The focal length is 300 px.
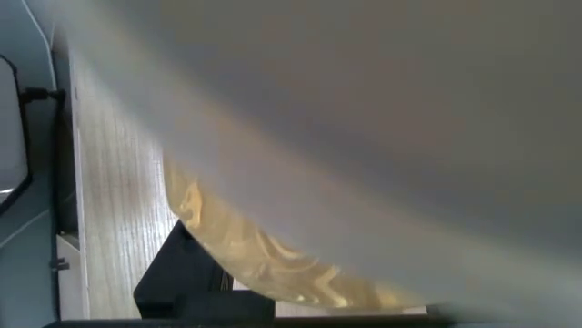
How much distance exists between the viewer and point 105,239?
0.239 m

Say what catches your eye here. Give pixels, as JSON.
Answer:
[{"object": "bottle", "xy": [255, 246]}]

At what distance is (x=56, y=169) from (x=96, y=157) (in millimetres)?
625

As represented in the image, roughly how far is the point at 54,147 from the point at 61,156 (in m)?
0.026

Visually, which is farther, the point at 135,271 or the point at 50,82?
the point at 50,82

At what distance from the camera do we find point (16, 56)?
0.691m

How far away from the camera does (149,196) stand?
259 mm

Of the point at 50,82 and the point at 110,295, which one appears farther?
the point at 50,82

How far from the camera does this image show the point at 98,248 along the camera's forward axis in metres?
0.236

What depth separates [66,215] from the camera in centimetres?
70.7

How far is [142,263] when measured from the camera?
25.2 centimetres

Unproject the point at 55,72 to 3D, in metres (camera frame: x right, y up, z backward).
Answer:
(-0.582, 0.223, -0.732)

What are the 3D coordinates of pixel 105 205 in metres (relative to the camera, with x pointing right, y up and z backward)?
(-0.150, -0.035, -0.240)

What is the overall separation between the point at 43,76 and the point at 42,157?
19.9cm

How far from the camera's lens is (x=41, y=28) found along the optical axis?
28.37 inches

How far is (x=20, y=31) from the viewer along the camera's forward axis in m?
0.701

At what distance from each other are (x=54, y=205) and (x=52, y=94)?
0.270 meters
